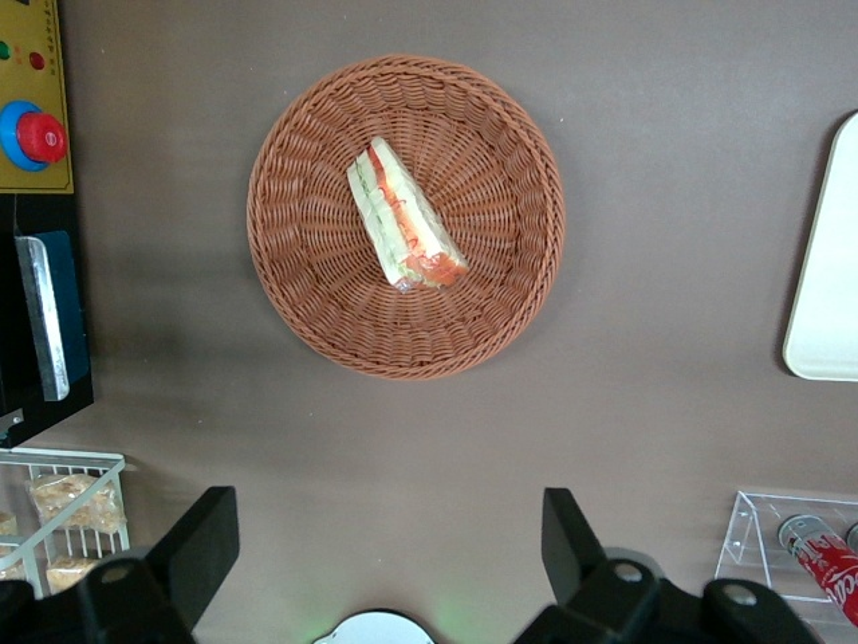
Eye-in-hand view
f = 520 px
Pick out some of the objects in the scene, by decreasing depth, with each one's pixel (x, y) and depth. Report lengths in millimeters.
white wire basket: [122, 538]; 657 mm
wrapped bread: [63, 573]; 650 mm
wrapped bread: [103, 513]; 624 mm
clear plastic bin: [751, 549]; 610 mm
red soda can: [818, 549]; 555 mm
white tray: [821, 342]; 528 mm
brown wicker basket: [492, 177]; 496 mm
wrapped sandwich: [412, 246]; 414 mm

